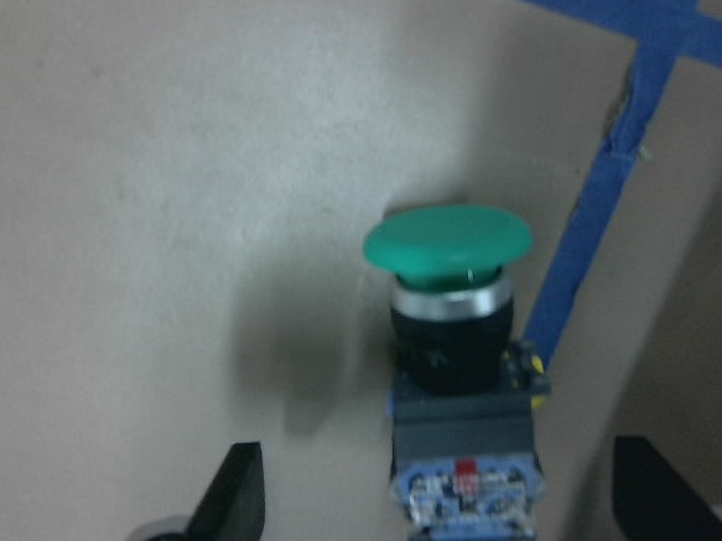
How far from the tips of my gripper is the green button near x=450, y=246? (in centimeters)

~6.9 cm

